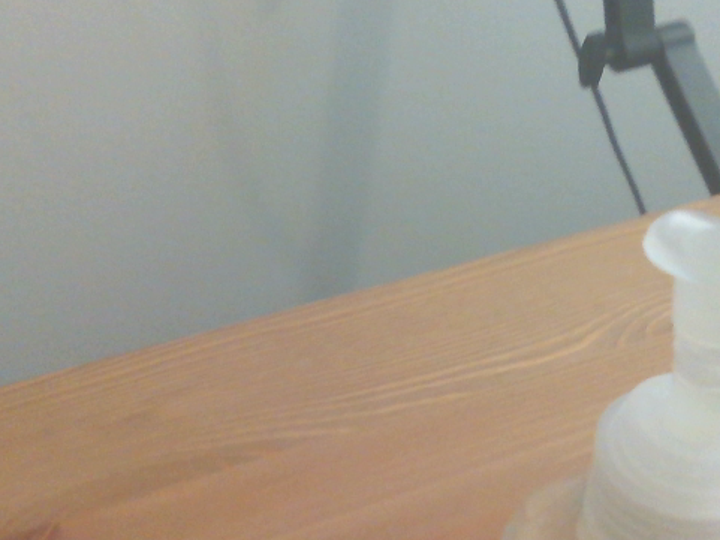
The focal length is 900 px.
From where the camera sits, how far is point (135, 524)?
0.32 meters

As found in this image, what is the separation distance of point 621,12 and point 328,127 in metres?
0.24

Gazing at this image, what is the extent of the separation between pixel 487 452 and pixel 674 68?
29.5 centimetres

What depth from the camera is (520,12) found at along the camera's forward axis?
68.9 cm

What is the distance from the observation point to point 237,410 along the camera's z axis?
36.9 cm

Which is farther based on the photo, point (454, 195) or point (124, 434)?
point (454, 195)

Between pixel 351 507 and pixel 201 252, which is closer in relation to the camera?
pixel 351 507

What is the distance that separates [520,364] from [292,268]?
37.8cm

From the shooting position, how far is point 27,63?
0.59m

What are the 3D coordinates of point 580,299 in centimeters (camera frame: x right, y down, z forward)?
(10.1, 1.4, 41.5)

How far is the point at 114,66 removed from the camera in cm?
60.8

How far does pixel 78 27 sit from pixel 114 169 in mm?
101

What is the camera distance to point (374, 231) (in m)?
0.74

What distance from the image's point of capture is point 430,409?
1.180ft

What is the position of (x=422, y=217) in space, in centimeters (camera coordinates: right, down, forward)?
(5.2, -4.4, 75.3)

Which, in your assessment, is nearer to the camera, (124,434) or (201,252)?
(124,434)

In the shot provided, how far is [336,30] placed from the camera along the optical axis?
2.124 feet

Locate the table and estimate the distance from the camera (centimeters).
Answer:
[259, 440], 35.2 centimeters

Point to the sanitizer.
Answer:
[692, 500]
